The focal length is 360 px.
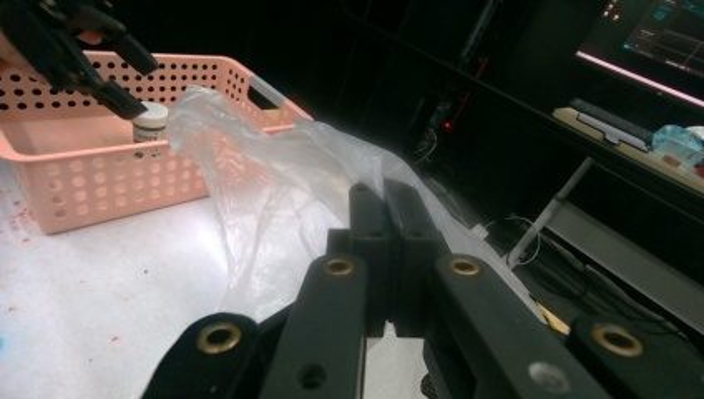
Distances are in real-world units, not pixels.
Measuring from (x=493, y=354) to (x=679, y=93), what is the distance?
1559mm

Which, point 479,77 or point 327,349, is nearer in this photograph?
point 327,349

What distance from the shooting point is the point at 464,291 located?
2.52 inches

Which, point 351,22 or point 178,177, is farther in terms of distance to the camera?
point 351,22

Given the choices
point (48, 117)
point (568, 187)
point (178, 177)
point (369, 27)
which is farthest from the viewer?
point (568, 187)

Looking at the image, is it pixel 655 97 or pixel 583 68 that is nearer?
pixel 655 97

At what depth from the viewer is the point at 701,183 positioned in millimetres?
890

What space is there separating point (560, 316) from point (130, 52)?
1.65 m

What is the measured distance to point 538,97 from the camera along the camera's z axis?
1.66m

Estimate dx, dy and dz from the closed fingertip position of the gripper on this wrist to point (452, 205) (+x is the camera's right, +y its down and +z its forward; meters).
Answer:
(0.526, 0.026, 1.801)

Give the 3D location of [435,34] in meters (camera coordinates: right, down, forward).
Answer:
(0.336, -0.656, 1.431)

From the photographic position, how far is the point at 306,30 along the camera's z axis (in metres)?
1.36

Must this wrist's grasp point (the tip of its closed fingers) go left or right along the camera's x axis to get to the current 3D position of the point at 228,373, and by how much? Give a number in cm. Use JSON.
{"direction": "left", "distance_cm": 2.6}

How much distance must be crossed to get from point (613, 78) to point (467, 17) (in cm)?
74.9

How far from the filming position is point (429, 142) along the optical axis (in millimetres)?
1903

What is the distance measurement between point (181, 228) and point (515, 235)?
1.60 m

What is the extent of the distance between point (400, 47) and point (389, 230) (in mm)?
1224

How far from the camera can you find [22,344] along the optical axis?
235mm

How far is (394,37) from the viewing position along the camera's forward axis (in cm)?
120.4

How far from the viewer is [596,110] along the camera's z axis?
1.21 metres

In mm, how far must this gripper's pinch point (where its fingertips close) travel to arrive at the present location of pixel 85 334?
254

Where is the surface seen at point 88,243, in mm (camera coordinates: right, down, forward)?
(-226, 38, 309)

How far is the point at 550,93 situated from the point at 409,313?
184.2 centimetres

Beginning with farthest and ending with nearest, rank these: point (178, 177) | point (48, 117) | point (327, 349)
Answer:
point (48, 117) → point (178, 177) → point (327, 349)

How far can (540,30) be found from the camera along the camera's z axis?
5.381 feet

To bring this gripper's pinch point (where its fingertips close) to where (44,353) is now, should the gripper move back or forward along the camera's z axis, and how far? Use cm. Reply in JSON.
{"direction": "forward", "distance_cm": 12.2}

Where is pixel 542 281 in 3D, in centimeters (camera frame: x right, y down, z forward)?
(85.0, 36.9, 160.2)
